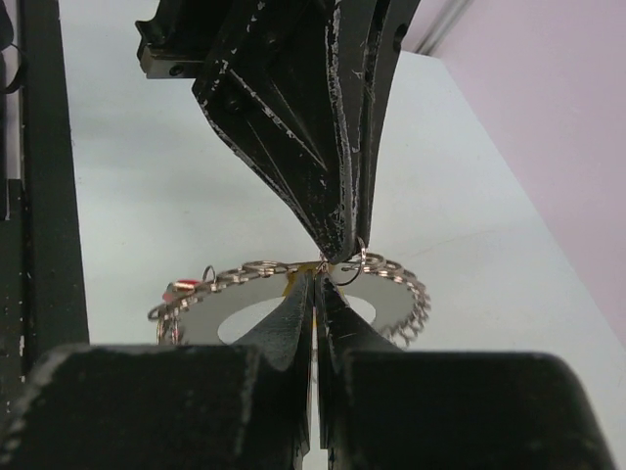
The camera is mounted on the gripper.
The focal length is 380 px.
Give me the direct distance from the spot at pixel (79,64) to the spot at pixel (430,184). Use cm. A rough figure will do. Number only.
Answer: 49
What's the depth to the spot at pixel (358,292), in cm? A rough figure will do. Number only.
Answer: 19
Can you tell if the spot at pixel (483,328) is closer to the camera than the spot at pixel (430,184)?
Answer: Yep.
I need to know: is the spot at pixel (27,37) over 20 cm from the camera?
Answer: Yep.
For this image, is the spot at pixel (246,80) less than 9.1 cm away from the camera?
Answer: Nope.
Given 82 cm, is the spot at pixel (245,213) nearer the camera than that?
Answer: Yep.
